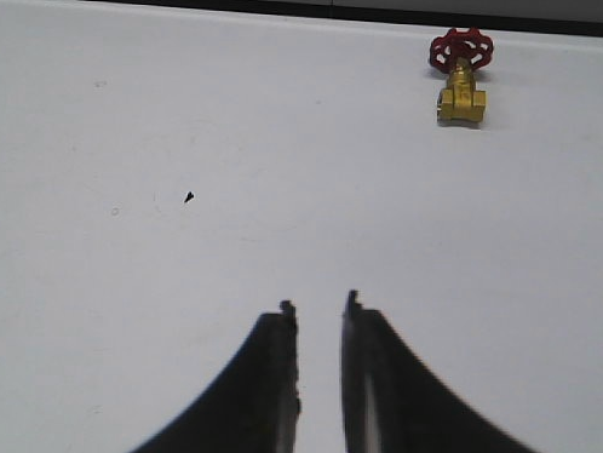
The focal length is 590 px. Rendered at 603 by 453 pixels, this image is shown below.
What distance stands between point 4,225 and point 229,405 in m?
0.383

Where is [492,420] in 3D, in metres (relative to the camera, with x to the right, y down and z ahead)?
(0.104, 0.106, 0.325)

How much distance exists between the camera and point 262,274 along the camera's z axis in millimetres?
392

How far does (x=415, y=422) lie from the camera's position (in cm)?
7.9

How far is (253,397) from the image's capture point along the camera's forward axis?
8.7 cm

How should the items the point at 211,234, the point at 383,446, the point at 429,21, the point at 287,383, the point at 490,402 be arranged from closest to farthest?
1. the point at 383,446
2. the point at 287,383
3. the point at 490,402
4. the point at 211,234
5. the point at 429,21

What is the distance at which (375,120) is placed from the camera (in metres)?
0.478

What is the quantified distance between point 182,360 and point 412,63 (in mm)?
324

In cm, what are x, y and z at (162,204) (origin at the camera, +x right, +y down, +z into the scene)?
(-9.9, -1.6, 42.7)

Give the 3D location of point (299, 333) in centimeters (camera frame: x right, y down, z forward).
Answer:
(-0.1, 6.6, 36.6)

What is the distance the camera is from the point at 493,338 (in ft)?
1.185

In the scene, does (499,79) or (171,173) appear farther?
(499,79)

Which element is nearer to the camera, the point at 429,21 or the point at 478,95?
the point at 478,95

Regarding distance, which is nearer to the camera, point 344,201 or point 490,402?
point 490,402

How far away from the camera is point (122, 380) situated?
348 millimetres

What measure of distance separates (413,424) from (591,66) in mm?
527

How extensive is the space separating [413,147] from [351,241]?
0.104 m

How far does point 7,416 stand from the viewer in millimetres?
336

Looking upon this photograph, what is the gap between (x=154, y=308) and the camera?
376 mm

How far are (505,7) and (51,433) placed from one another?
49.4cm

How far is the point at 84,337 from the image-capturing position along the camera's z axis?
36.5 cm

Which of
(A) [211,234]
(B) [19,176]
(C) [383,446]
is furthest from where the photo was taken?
(B) [19,176]

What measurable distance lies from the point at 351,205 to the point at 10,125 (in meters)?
0.277
